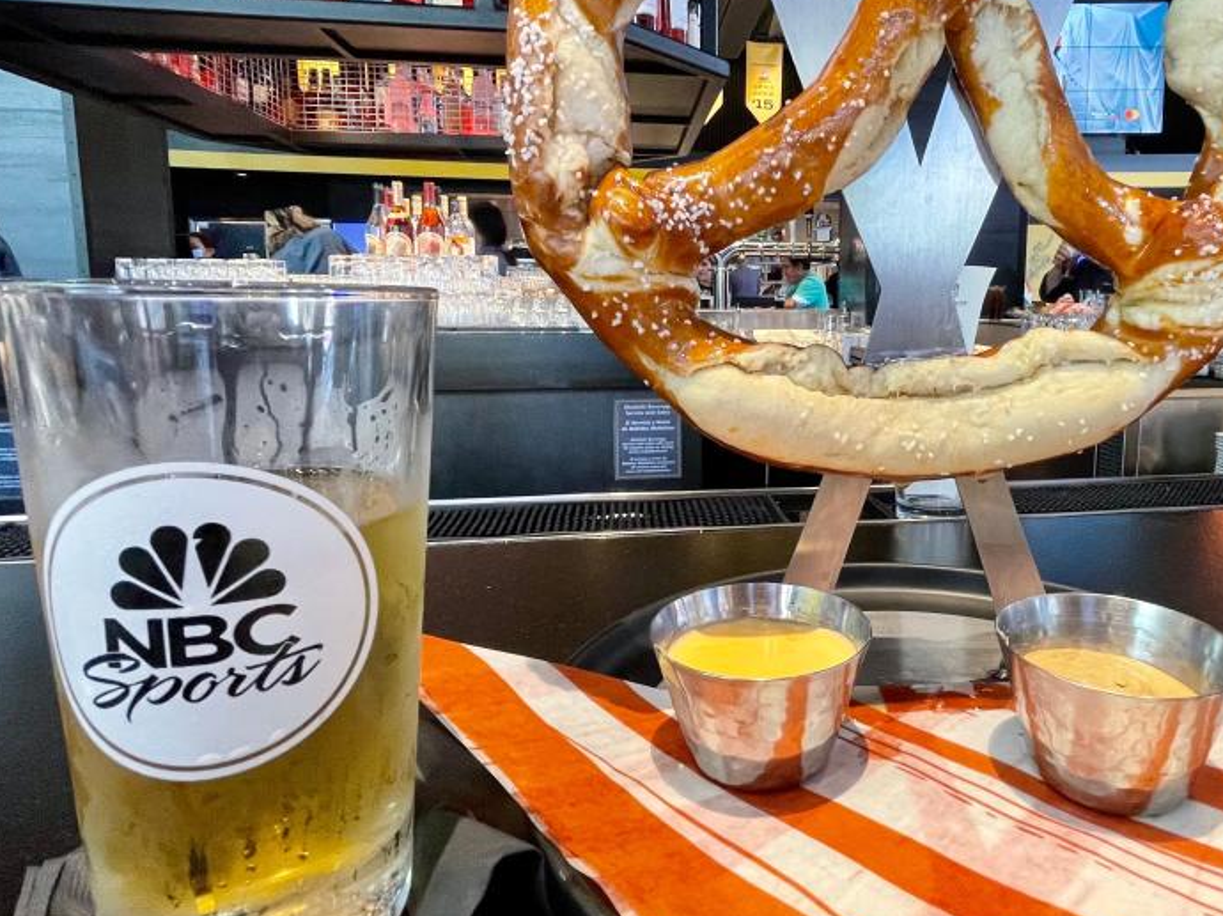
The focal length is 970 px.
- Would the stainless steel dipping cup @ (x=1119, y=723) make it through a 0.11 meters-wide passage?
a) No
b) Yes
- b
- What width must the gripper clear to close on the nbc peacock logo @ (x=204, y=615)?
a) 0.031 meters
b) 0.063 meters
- b
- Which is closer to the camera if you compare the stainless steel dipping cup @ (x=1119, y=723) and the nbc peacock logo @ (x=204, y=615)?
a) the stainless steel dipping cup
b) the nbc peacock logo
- b
